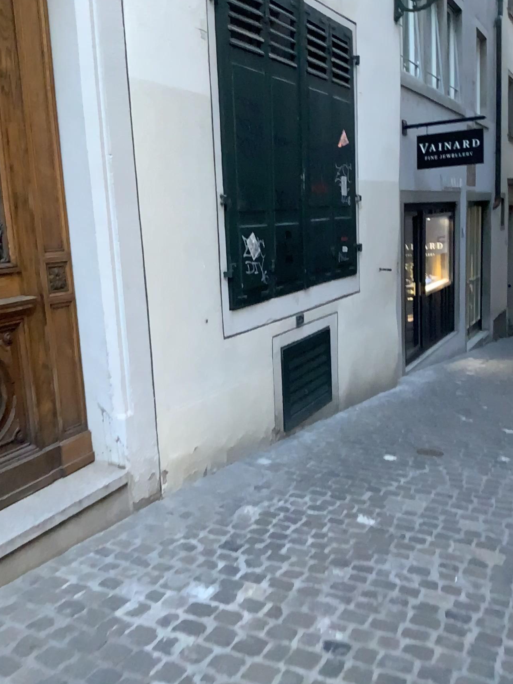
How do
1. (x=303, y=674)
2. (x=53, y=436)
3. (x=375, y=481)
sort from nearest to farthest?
(x=303, y=674) → (x=53, y=436) → (x=375, y=481)

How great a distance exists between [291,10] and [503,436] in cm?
339

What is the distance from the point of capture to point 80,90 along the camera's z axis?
278cm

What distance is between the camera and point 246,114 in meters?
3.79

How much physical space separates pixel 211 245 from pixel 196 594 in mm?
1887

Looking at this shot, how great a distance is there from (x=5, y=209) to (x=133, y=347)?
0.85m

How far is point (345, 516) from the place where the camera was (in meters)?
3.22

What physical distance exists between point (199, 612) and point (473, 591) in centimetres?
108

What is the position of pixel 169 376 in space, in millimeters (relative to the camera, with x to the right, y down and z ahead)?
(-455, 182, 3342)

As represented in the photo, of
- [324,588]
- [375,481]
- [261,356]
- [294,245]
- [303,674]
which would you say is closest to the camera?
[303,674]

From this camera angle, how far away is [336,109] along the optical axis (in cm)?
492

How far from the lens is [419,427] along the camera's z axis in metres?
4.99

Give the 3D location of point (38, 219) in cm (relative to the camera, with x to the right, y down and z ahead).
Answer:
(-97, -55, 282)

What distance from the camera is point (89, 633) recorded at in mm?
2204

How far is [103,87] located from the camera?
112 inches

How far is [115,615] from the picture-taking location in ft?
7.57

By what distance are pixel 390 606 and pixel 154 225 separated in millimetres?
2004

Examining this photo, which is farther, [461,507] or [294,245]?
[294,245]

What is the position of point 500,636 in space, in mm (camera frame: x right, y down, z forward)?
(846, 1021, 2228)

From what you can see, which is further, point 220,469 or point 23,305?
point 220,469

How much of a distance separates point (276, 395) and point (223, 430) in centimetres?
71

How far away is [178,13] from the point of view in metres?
3.20

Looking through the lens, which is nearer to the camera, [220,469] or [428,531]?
[428,531]
